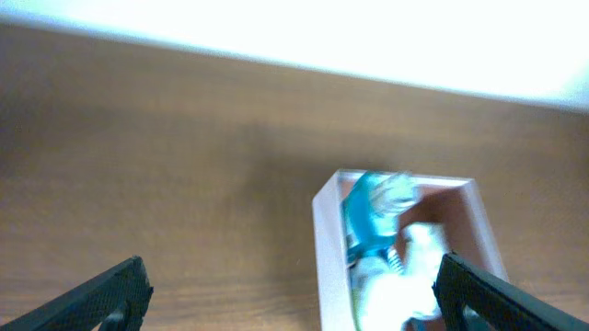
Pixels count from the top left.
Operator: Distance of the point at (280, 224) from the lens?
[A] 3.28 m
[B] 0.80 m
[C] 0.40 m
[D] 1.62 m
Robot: C
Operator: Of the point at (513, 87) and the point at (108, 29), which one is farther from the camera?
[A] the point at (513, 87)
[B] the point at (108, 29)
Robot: A
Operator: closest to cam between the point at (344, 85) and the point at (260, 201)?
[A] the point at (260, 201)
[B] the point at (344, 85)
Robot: A
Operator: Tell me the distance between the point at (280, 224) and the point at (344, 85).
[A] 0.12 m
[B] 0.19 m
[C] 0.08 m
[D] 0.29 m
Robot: D
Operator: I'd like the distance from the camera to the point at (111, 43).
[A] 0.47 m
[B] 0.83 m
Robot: A
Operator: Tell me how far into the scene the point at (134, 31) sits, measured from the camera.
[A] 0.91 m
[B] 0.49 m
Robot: B
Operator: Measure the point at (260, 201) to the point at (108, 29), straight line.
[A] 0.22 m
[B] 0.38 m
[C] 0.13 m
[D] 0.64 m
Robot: B
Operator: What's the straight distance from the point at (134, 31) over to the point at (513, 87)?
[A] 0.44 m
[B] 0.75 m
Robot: B
